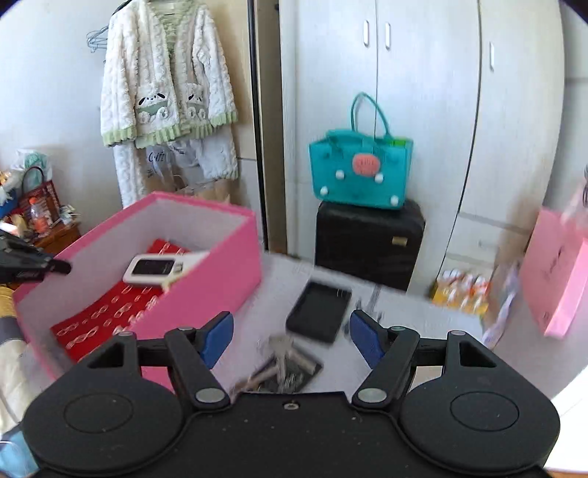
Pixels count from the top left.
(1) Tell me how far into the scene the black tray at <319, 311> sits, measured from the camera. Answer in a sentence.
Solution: Looking through the camera, the black tray at <319, 311> is about 340 mm away.
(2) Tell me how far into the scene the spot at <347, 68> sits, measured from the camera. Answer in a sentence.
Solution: Looking through the camera, the spot at <347, 68> is about 768 mm away.
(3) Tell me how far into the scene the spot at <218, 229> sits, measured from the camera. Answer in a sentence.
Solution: Looking through the camera, the spot at <218, 229> is about 377 mm away.
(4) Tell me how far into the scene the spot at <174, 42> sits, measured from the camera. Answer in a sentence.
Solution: Looking through the camera, the spot at <174, 42> is about 747 mm away.
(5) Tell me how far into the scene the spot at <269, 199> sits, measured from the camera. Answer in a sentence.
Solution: Looking through the camera, the spot at <269, 199> is about 1372 mm away.
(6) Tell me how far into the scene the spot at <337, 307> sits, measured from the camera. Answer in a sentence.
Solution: Looking through the camera, the spot at <337, 307> is about 343 mm away.
